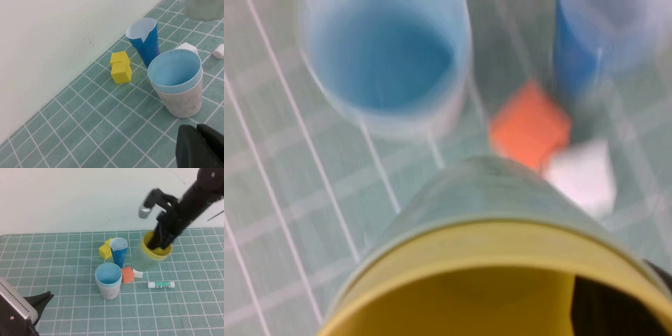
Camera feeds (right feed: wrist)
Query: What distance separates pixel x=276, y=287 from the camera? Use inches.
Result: The range from the camera to pixel x=276, y=287 is 12.3 inches.
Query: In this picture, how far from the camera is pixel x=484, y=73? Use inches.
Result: Pixel x=484, y=73 appears at a camera distance of 12.0 inches.
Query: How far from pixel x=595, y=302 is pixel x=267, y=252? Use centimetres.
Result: Straight-line distance, pixel x=267, y=252 to pixel x=595, y=302: 27.8 centimetres.
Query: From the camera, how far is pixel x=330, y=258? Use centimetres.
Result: The camera is separated from pixel x=330, y=258 by 31.1 centimetres.
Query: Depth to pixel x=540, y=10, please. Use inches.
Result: In this image, the depth of pixel x=540, y=10 is roughly 11.9 inches.
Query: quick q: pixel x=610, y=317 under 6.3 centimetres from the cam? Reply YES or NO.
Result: NO.
